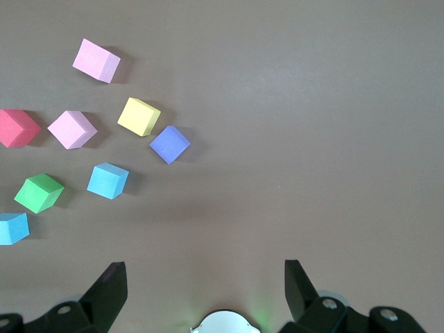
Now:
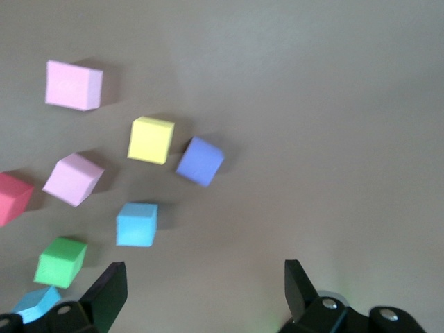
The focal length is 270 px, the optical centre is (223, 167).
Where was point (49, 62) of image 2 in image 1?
[84, 39]
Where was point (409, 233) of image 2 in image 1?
[332, 264]
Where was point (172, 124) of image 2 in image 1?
[158, 111]
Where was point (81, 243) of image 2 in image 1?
[60, 184]
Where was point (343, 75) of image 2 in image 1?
[300, 112]
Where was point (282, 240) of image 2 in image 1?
[221, 234]
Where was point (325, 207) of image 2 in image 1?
[263, 216]
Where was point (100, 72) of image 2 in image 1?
[118, 58]
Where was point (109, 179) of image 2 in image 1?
[99, 139]
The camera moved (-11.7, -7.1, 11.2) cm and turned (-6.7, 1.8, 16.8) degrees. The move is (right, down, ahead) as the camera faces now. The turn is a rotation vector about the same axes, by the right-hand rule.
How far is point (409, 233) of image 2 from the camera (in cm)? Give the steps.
In image 1: (332, 264)
Lens distortion: small
With the camera's turn undone = (332, 264) rotated by (6.7, -1.8, -16.8) degrees = (337, 197)
Disparity in x = 337 − 409 = -72 px
Pixels from centre = 337 − 223 = 114 px
Depth = (focal length × move right − pixels from centre × move ahead) ÷ disparity = (270 × (-11.7) − 114 × 11.2) ÷ (-72) = (-3159 − 1276.8) ÷ (-72) = -4435.8 ÷ (-72) = 61.6 cm
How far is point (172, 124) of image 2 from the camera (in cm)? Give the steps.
In image 1: (158, 111)
Lens distortion: small
With the camera's turn undone = (158, 111) rotated by (6.7, -1.8, -16.8) degrees = (128, 100)
Disparity in x = 128 − 172 = -44 px
Pixels from centre = 128 − 223 = -95 px
Depth = (focal length × move right − pixels from centre × move ahead) ÷ disparity = (270 × (-11.7) − (-95) × 11.2) ÷ (-44) = (-3159 − (-1064)) ÷ (-44) = -2095 ÷ (-44) = 47.6 cm
